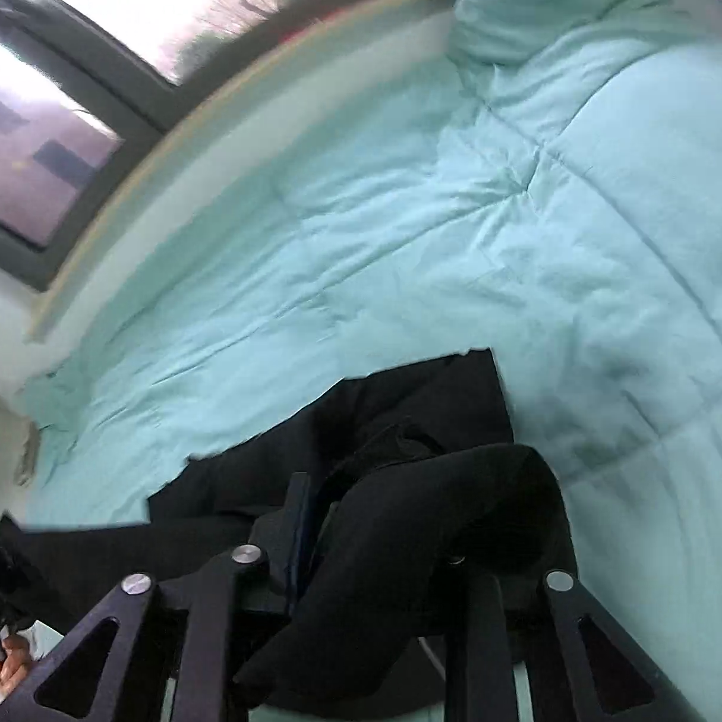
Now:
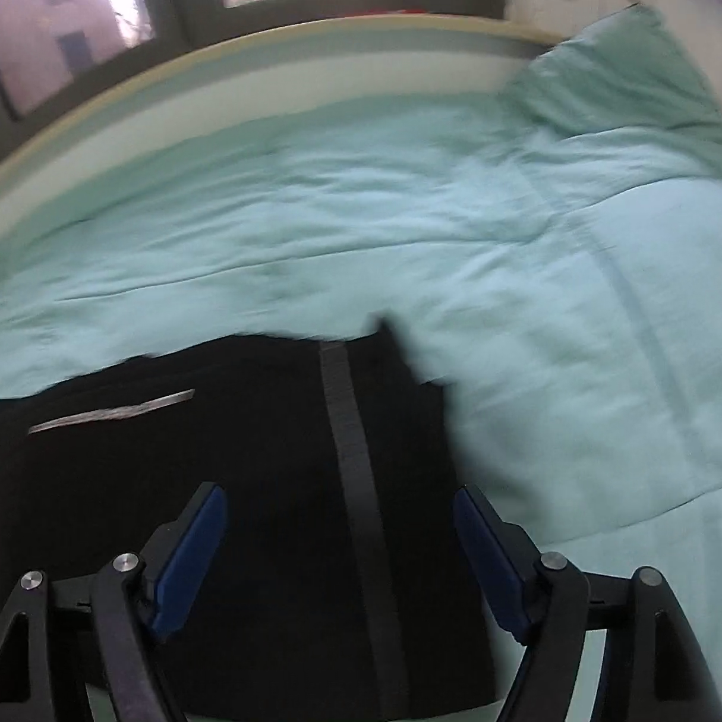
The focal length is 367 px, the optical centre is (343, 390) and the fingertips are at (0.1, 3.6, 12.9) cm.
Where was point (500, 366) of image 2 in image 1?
[529, 316]
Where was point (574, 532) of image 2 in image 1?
[634, 445]
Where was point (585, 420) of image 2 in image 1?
[616, 340]
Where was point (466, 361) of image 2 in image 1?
[500, 322]
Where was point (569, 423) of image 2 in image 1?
[603, 348]
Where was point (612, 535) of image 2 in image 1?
[669, 440]
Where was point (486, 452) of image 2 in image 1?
[540, 397]
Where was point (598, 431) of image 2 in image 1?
[631, 346]
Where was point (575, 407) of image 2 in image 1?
[604, 332]
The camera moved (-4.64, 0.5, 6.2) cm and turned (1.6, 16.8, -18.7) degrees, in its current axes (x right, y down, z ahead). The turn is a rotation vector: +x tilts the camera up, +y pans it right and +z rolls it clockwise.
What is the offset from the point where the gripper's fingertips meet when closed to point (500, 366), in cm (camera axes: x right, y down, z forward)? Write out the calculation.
Same point in image 1: (529, 316)
Lens distortion: too large to triangulate
Estimated depth ≈ 32.5 cm
Right of the camera ≈ 14.9 cm
Down from the camera ≈ -2.3 cm
From the fingertips = (right, down, depth) - fingertips = (14.9, -2.3, 32.5) - (0.1, 3.6, 12.9) = (14.8, -5.9, 19.6) cm
Would the fingertips close on that exact spot? no
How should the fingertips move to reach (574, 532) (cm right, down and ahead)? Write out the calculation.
Same point in image 1: (634, 445)
Lens distortion: too large to triangulate
Estimated depth ≈ 24.1 cm
Right of the camera ≈ 19.1 cm
Down from the camera ≈ 11.6 cm
From the fingertips = (right, down, depth) - fingertips = (19.1, 11.6, 24.1) - (0.1, 3.6, 12.9) = (19.0, 8.0, 11.2) cm
Would the fingertips close on that exact spot? no
